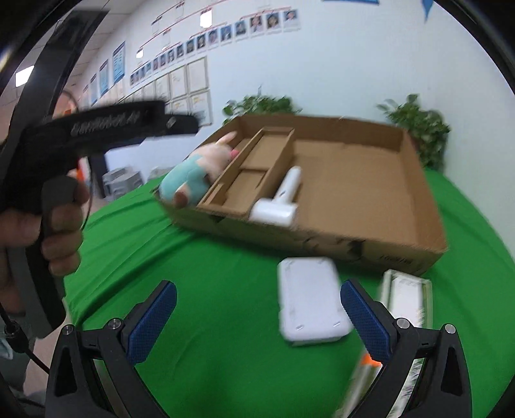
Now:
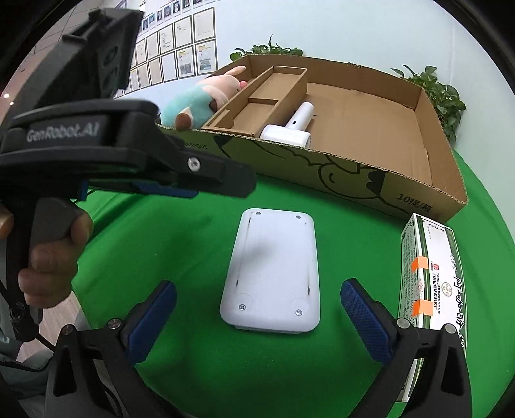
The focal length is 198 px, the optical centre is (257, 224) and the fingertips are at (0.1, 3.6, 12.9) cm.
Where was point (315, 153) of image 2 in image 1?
[298, 231]
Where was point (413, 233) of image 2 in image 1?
[383, 291]
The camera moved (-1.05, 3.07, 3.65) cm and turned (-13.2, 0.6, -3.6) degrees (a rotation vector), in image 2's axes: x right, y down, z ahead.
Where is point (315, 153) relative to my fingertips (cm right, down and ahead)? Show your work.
Same point in image 1: (298, 231)
Lens distortion: too large to triangulate
Depth ≈ 18.3 cm
Right of the camera ≈ 5.9 cm
Down from the camera ≈ -7.2 cm
From the fingertips = (right, down, depth) − fingertips = (5.9, -7.2, 18.3) − (0.1, 3.6, 12.9) = (5.8, -10.8, 5.4) cm
Between the fingers? no
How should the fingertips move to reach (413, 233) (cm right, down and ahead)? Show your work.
Same point in image 1: (383, 291)
Lens distortion: too large to triangulate
Depth ≈ 15.1 cm
Right of the camera ≈ 15.6 cm
Down from the camera ≈ 0.9 cm
From the fingertips = (right, down, depth) − fingertips = (15.6, 0.9, 15.1) − (0.1, 3.6, 12.9) = (15.5, -2.7, 2.2) cm
Between the fingers? no
